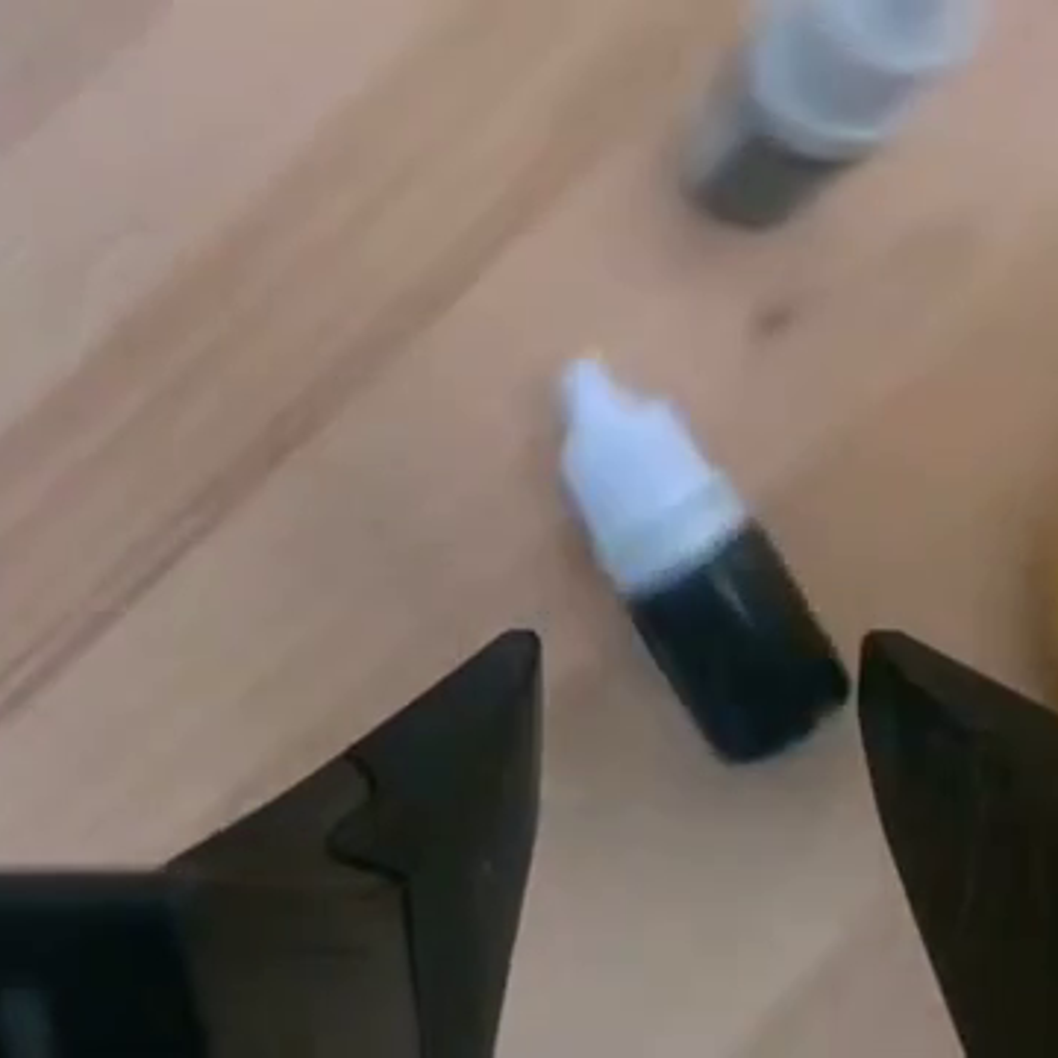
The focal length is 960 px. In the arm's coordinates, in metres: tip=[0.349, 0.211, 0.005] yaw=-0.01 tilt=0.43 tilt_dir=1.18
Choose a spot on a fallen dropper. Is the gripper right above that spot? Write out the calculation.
Fallen dropper: at (692, 603)
Going straight down, the gripper lands at: (684, 688)
Gap right in the picture ≈ 0.000 m
Gap up in the picture ≈ 0.010 m
Picture right, in the arm's axes = (cos(yaw), sin(yaw)) = (cos(-0.01), sin(-0.01)) = (1.000, -0.010)
Picture up, in the arm's axes = (-sin(yaw), cos(yaw)) = (0.010, 1.000)
Move = gap right × picture right + gap up × picture up = 0.000 × (1.000, -0.010) + 0.010 × (0.010, 1.000) = (0.000, 0.010) m
New position = tip + move = (0.349, 0.211) + (0.000, 0.010) = (0.349, 0.221) m
Length of the move = √(0.000² + 0.010²) = 0.010 m
Lined up (within 0.02 m)? 0.010 < 0.02, so yes
